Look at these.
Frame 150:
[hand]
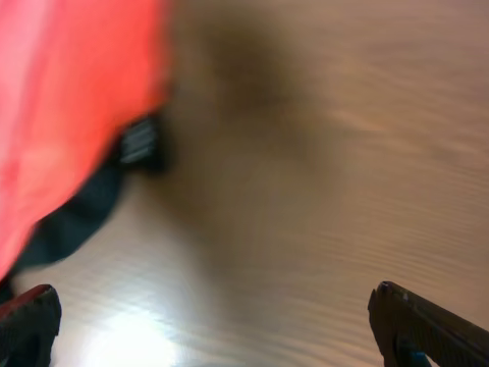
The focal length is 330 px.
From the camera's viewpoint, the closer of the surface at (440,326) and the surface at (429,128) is the surface at (440,326).
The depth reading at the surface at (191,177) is 0.240 meters.
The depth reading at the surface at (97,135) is 0.204 meters.
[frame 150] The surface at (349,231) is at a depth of 0.259 meters.
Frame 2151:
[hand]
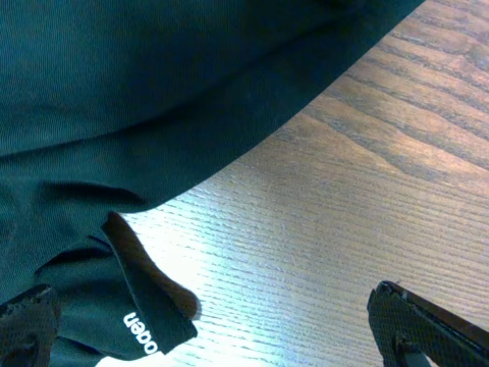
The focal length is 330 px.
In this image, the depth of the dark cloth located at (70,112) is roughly 0.154 meters.
